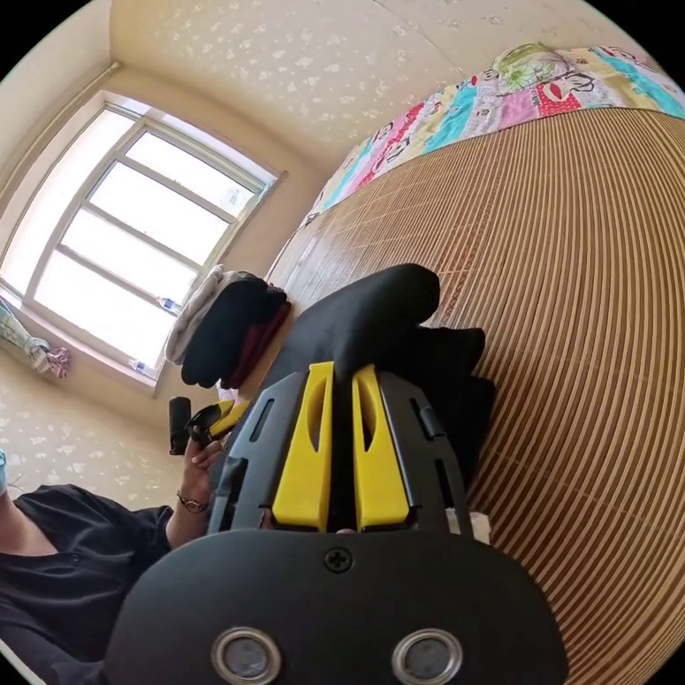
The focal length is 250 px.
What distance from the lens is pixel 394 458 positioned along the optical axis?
70 millimetres

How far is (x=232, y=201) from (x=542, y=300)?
2.049 meters

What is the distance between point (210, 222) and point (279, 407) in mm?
1961

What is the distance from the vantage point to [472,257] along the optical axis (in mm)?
265

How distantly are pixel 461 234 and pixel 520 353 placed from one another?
197 mm

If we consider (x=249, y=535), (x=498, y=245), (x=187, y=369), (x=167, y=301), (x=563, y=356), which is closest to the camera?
(x=249, y=535)

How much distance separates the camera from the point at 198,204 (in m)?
1.481

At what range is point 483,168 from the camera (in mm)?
327

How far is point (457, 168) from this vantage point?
38.5 centimetres

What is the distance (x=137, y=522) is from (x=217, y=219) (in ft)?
6.057

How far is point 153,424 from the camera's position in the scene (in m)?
1.385

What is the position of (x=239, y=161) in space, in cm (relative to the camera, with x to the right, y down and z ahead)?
(-74.2, -134.9, 148.8)

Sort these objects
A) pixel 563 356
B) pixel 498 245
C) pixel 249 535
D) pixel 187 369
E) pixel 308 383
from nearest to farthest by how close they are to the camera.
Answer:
pixel 249 535
pixel 308 383
pixel 563 356
pixel 498 245
pixel 187 369

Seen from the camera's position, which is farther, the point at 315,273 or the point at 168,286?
the point at 168,286

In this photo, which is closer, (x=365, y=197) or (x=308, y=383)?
(x=308, y=383)

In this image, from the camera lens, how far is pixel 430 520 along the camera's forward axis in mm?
52

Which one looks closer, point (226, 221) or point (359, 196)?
point (359, 196)

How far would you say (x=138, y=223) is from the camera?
4.252 feet

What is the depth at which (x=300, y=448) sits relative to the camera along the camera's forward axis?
0.073 m

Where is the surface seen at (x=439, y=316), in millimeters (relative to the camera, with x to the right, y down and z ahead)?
(106, -30, 263)

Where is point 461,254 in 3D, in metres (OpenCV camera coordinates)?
(0.146, -0.112, 0.281)

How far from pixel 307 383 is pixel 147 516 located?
0.630 m

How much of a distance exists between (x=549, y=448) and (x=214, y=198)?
214.1 cm
